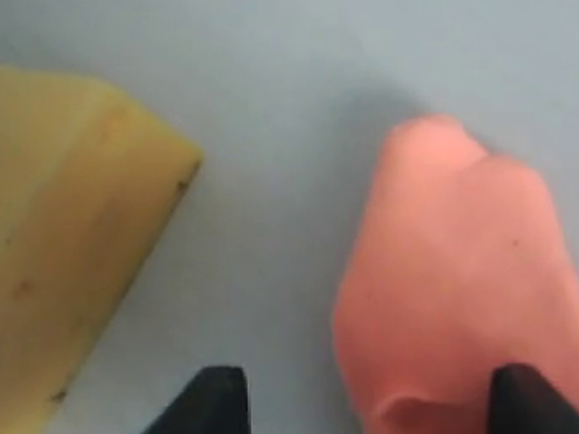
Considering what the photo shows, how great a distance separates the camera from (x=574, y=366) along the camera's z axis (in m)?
0.124

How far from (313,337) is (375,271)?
2.2 centimetres

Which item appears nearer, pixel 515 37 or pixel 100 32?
pixel 515 37

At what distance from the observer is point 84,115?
13.9 centimetres

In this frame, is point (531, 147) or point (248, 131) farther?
point (248, 131)

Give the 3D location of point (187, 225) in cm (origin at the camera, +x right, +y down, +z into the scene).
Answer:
(-1.9, 0.2, 16.7)

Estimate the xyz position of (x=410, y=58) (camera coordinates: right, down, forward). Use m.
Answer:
(0.023, -0.030, 0.158)

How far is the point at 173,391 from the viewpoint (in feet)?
0.523

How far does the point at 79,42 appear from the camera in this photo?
188mm

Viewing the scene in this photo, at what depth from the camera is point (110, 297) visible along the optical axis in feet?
0.536

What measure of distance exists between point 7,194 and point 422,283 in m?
0.066

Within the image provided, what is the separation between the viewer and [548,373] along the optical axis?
4.93 inches

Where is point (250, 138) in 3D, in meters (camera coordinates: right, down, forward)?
(-0.008, -0.015, 0.167)

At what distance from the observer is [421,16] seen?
0.159 metres

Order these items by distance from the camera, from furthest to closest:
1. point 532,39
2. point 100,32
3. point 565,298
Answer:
point 100,32 > point 532,39 > point 565,298

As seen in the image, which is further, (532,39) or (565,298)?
(532,39)

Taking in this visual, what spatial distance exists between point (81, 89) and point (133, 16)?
49 millimetres

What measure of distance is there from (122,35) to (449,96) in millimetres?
73

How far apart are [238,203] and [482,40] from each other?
0.179ft

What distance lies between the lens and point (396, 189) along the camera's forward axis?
13.8cm

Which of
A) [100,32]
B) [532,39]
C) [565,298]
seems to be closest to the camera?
[565,298]

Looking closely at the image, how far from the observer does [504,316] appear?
0.423ft

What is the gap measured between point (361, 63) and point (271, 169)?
27mm
